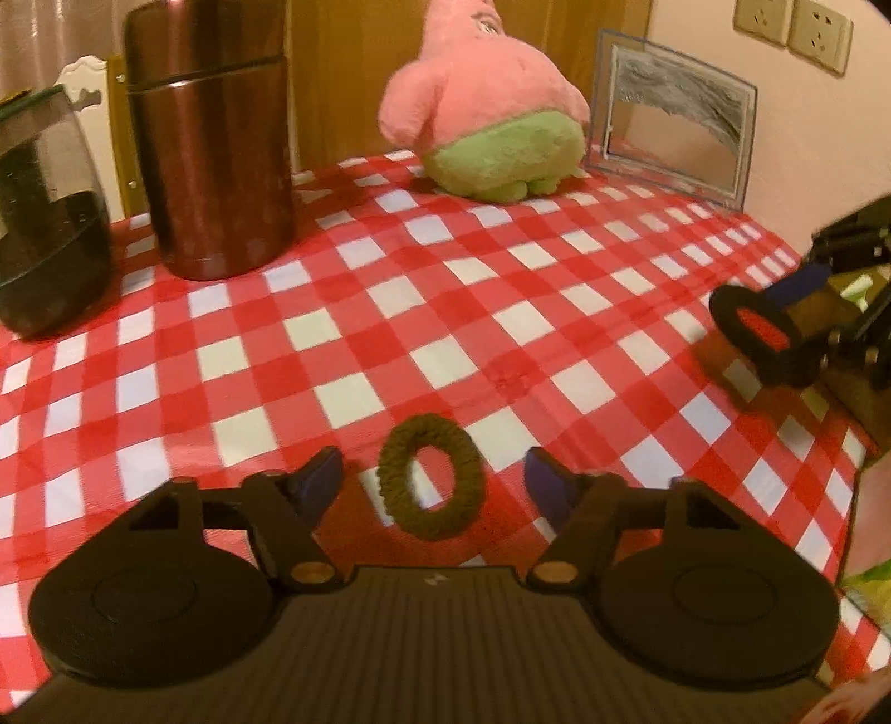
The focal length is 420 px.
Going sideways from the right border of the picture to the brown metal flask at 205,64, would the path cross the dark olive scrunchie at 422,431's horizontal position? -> yes
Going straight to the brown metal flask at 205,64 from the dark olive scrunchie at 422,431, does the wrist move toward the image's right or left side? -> left
